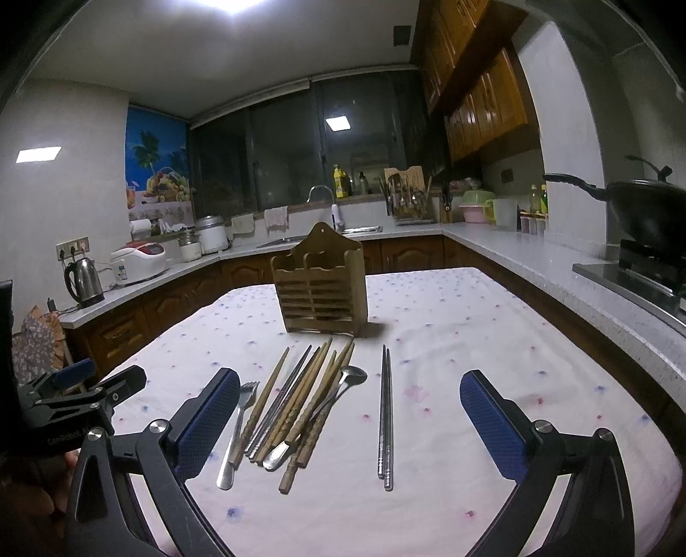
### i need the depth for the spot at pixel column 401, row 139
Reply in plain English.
From where the picture was taken, the spot at pixel column 401, row 139 is about 184 cm away.

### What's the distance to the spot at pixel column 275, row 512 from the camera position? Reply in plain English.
The estimated depth of the spot at pixel column 275, row 512 from the camera is 14 cm.

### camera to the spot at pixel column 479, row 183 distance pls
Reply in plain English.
The spot at pixel column 479, row 183 appears at a camera distance of 176 cm.

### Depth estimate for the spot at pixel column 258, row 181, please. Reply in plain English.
The distance from the camera to the spot at pixel column 258, row 181 is 213 cm.

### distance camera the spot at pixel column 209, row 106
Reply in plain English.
From the lens, the spot at pixel column 209, row 106 is about 180 cm away.

